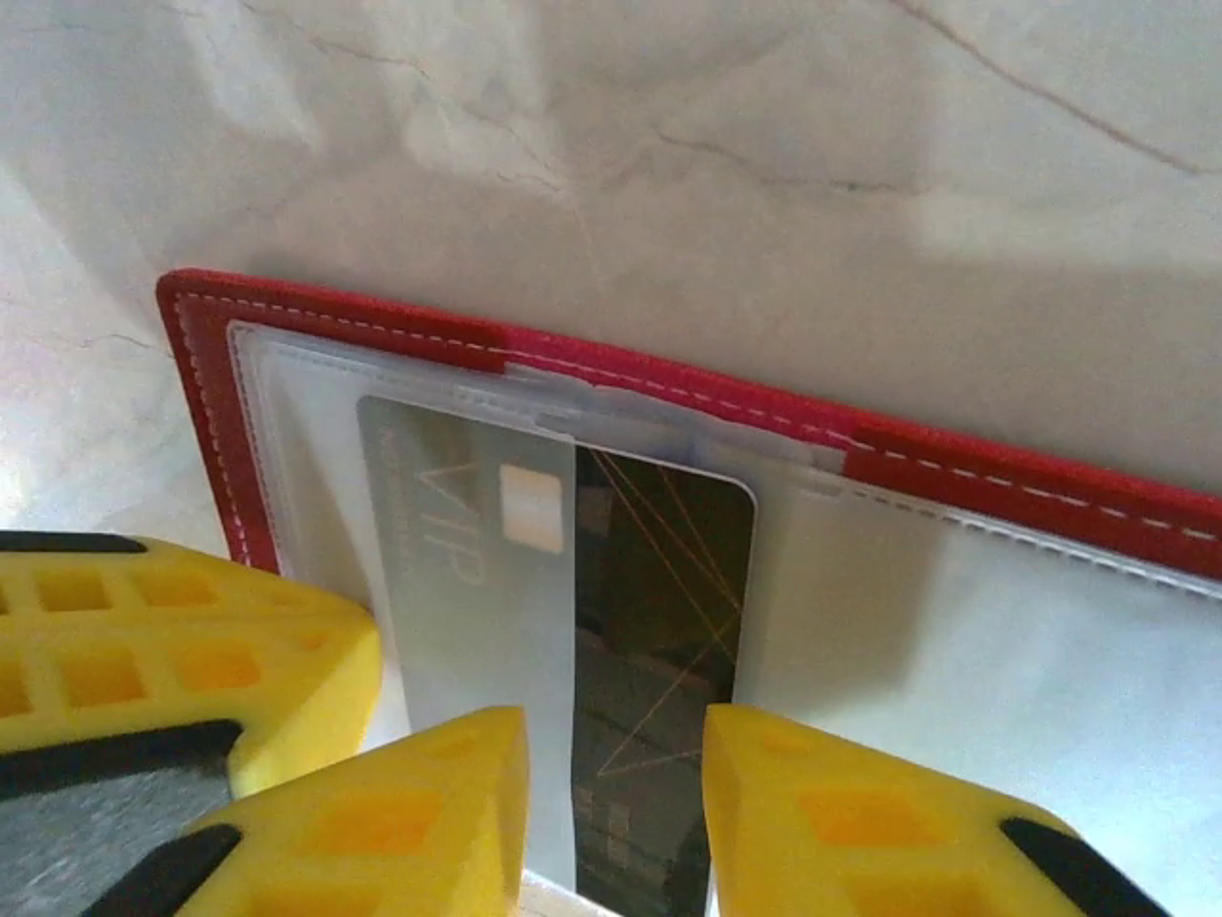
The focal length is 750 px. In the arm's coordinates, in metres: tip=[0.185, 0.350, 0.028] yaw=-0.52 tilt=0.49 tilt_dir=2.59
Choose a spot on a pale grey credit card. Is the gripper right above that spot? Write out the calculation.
Pale grey credit card: pixel (468, 574)
Where the gripper would land: (642, 701)
Error right in the picture ≈ -0.027 m
Error up in the picture ≈ 0.012 m
Picture right, in the arm's axes = (cos(yaw), sin(yaw)) = (cos(-0.52), sin(-0.52)) = (0.868, -0.497)
Picture up, in the arm's axes = (-sin(yaw), cos(yaw)) = (0.497, 0.868)
Move = error right × picture right + error up × picture up = -0.027 × (0.868, -0.497) + 0.012 × (0.497, 0.868) = (-0.017, 0.024) m
Target = tip + move = (0.185, 0.350) + (-0.017, 0.024) = (0.168, 0.374) m
Length of the move = √((-0.017)² + 0.024²) = 0.029 m
Lined up (within 0.02 m)? 0.029 ≥ 0.02, so no
